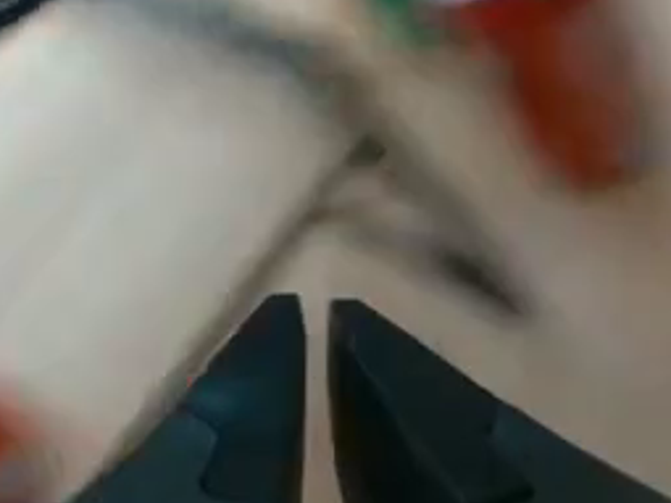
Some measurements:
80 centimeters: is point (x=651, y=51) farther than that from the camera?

no

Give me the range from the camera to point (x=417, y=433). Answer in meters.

0.072 meters, roughly.

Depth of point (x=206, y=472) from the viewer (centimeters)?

Approximately 6.3 centimeters.

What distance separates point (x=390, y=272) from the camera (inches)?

15.6 inches, roughly.

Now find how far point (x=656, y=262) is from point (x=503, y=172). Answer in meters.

Straight line: 0.079 meters.

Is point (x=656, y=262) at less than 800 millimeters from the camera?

yes

